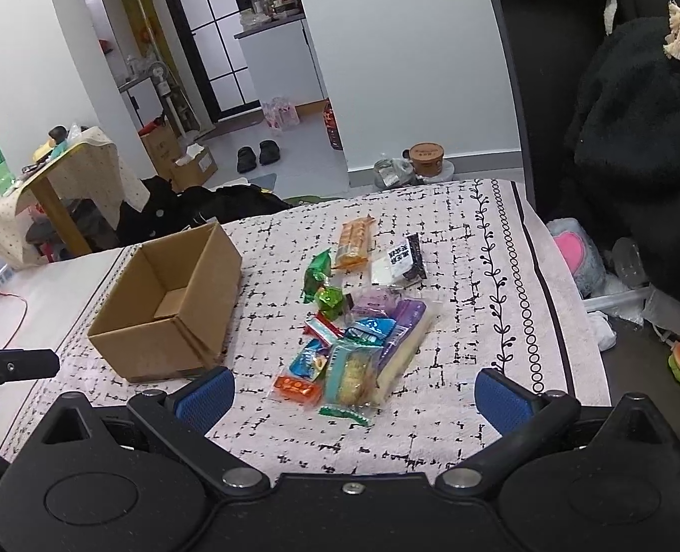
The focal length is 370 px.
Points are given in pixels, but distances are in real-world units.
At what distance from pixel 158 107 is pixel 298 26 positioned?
4.433 feet

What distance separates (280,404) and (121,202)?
1.41 metres

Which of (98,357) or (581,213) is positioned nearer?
(581,213)

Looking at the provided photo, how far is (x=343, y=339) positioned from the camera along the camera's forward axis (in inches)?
14.15

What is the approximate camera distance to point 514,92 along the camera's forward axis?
38.1 cm

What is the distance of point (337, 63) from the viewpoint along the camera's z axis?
1.26 m

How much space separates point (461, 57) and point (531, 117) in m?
1.03

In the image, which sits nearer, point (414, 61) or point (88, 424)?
point (88, 424)

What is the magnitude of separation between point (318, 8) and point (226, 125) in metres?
2.12

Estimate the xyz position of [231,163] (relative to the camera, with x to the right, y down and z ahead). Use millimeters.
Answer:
(-691, -710, 2231)

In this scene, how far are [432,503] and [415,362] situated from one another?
1.024 ft

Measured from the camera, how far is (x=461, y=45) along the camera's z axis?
3.706 feet

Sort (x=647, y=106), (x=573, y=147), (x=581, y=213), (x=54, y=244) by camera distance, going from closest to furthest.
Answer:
(x=647, y=106) → (x=573, y=147) → (x=581, y=213) → (x=54, y=244)

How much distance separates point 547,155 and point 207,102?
3.35 meters

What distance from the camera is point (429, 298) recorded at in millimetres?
406

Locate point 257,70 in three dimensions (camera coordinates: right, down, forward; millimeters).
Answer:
(-605, -1475, 2364)

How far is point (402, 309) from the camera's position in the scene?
0.38m

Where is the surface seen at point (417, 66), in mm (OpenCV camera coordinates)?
(282, -782, 1220)

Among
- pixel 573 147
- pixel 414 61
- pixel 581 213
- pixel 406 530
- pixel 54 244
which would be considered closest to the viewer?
pixel 406 530

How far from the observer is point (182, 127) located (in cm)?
297.4

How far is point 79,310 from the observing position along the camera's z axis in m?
0.63

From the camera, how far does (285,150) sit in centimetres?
212.5

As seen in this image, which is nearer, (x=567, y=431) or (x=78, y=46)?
(x=567, y=431)
